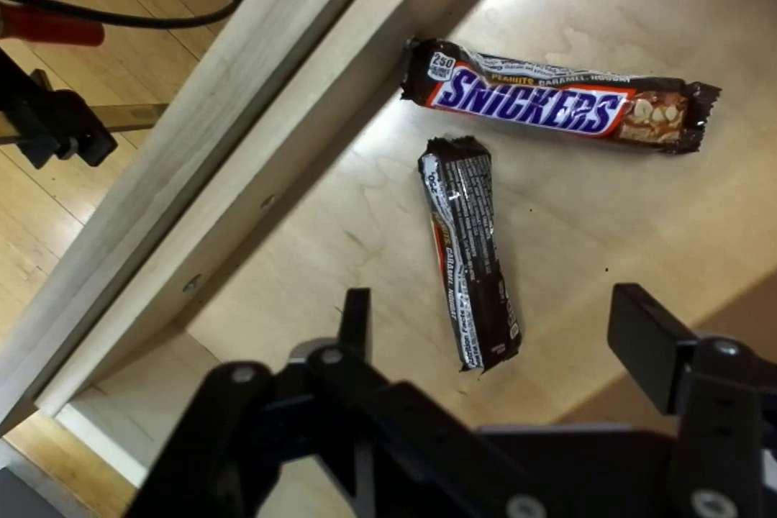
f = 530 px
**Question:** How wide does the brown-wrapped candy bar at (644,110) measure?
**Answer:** My estimate is 2.6 cm.

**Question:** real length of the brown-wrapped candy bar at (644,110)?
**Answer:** 12.8 cm end to end.

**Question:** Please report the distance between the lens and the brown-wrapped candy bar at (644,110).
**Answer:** 22.1 cm, roughly.

